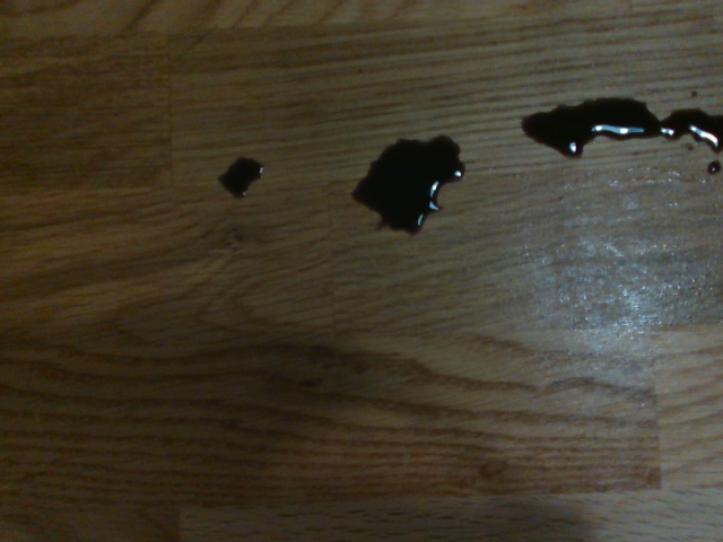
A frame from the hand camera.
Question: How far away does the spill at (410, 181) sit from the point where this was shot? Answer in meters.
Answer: 0.226m.

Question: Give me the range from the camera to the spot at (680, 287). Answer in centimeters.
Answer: 22.4cm.

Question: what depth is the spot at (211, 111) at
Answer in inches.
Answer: 9.0in.

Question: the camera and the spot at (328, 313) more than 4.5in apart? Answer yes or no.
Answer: Yes.

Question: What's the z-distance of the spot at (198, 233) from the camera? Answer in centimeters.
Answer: 22.6cm.

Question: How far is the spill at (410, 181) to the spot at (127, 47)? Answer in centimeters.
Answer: 10.3cm.

